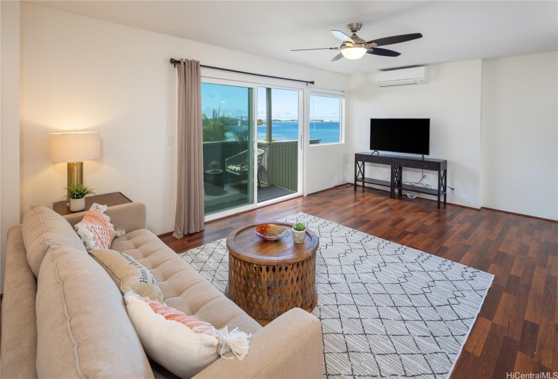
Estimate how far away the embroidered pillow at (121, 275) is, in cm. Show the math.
Opposite edges: (88, 251), (163, 301)
Real size ~ 44.9 cm
Apparent size = sqrt((163 - 88)**2 + (301 - 251)**2) = 90 px
Focal length ~ 300 px
Distance from the camera = focal length * real size / apparent size = 300 * 44.9 / 90 = 149.7 cm
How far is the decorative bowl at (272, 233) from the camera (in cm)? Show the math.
Opposite edges: (255, 231), (289, 231)
Real size ~ 28.3 cm
Apparent size = 289 - 255 = 34 px
Distance from the camera = focal length * real size / apparent size = 300 * 28.3 / 34 = 249.7 cm
